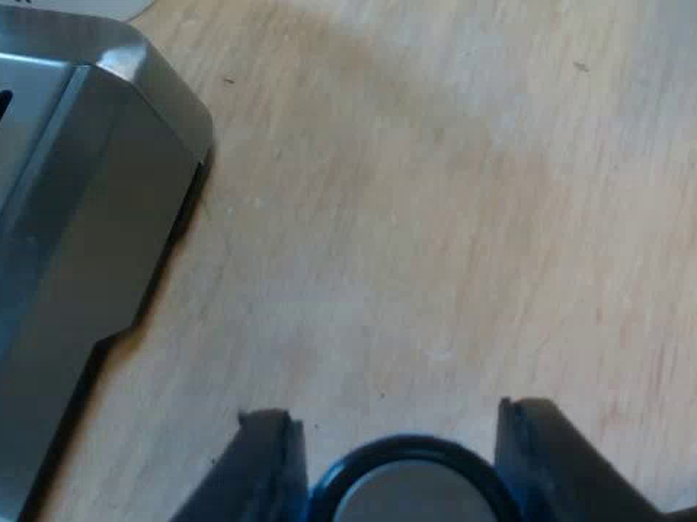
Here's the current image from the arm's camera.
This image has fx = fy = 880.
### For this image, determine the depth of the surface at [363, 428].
239 mm

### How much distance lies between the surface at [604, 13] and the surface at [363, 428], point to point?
164 mm

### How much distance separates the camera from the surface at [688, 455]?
223 mm

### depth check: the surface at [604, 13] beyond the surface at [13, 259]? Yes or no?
yes

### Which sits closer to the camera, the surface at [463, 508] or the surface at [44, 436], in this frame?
the surface at [463, 508]

